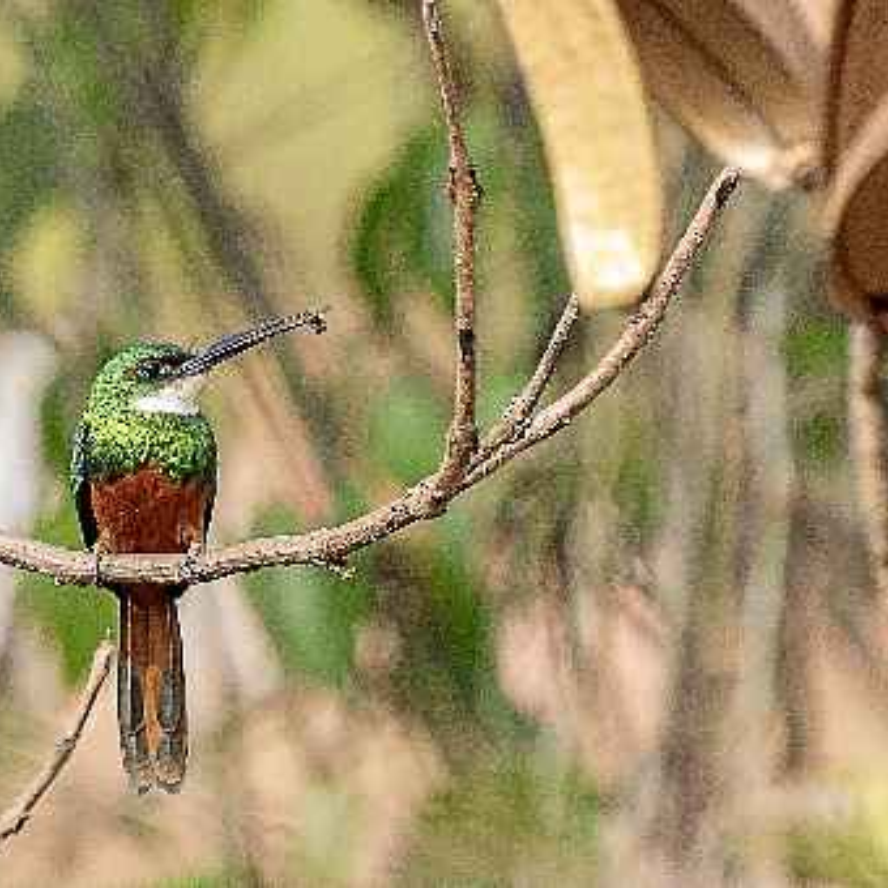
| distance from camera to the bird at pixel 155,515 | 1.45 metres |
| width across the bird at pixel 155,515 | 0.06 metres |
